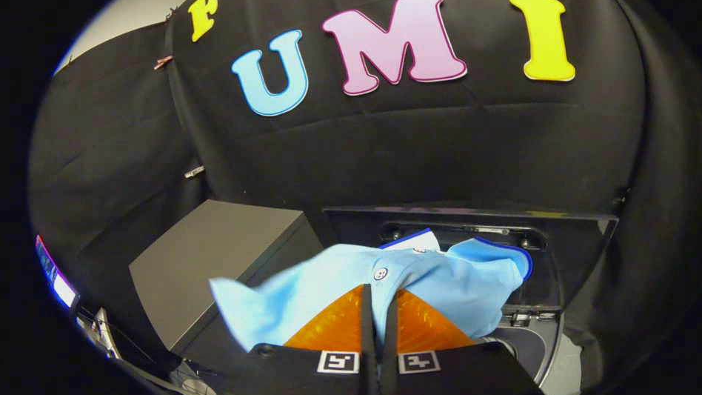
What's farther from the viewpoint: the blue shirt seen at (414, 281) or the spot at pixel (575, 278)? The spot at pixel (575, 278).
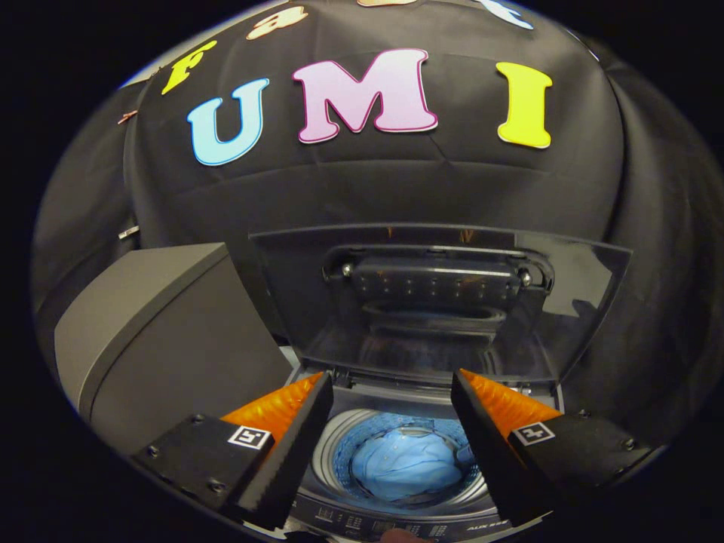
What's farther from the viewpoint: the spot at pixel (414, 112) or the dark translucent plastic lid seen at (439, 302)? The spot at pixel (414, 112).
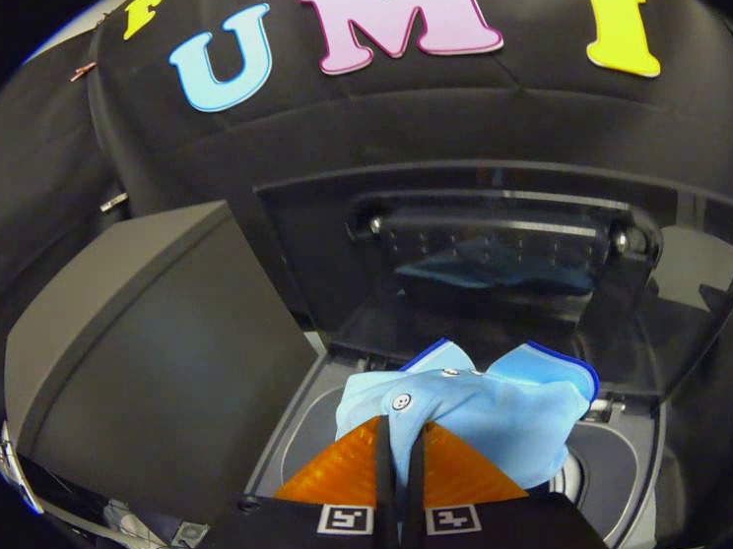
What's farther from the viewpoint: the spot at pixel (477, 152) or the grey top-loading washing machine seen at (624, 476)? The spot at pixel (477, 152).
